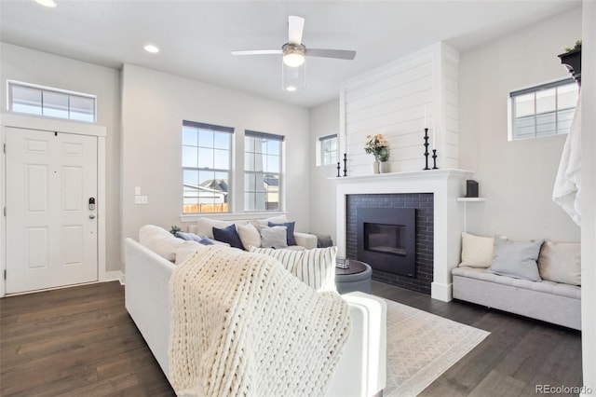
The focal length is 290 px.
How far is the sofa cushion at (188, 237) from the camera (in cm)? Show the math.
Opposite edges: (174, 234), (201, 238)
Actual size ≈ 28.6 cm
Apparent size = √((201 − 174)² + (238 − 234)²) = 27 px
Distance = focal length × actual size / apparent size = 290 × 28.6 / 27 = 307.2 cm
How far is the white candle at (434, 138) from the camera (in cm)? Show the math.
Opposite edges: (435, 127), (435, 149)
Actual size ≈ 26.3 cm
Apparent size = 149 − 127 = 22 px
Distance = focal length × actual size / apparent size = 290 × 26.3 / 22 = 346.7 cm
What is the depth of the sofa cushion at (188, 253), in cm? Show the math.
Opposite edges: (175, 264), (201, 244)
Actual size ≈ 20.9 cm
Apparent size = √((201 − 175)² + (264 − 244)²) = 33 px
Distance = focal length × actual size / apparent size = 290 × 20.9 / 33 = 183.7 cm
